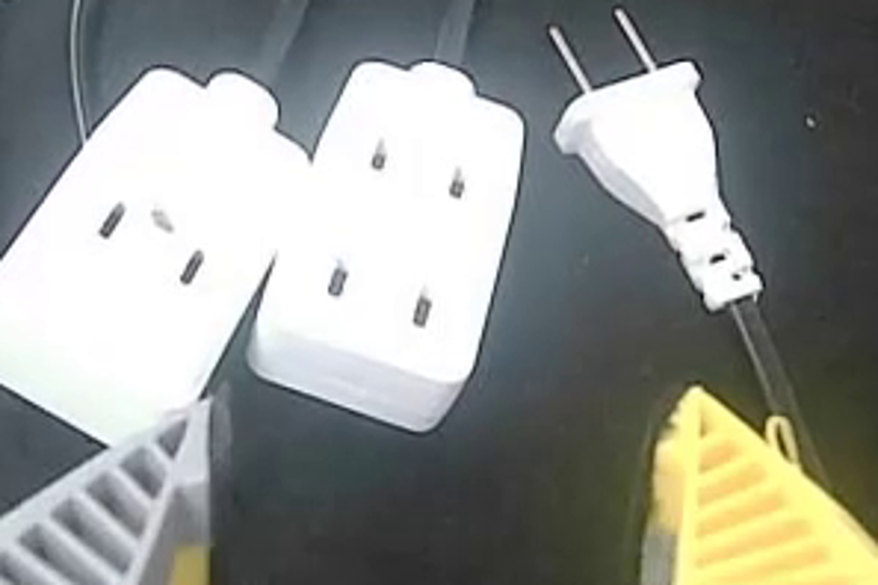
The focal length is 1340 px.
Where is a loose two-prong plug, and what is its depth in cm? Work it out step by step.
Pixel: (648, 155)
Edge pixels: (598, 182), (717, 147)
Span in the image = √((717 − 598)² + (182 − 147)²) = 124 px
Physical span ≈ 1.9 cm
Depth = focal length × physical span / span in the image = 1340 × 1.9 / 124 = 20.5 cm
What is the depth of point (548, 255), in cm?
21.4
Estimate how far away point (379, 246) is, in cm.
18.5
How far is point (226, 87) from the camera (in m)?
0.20
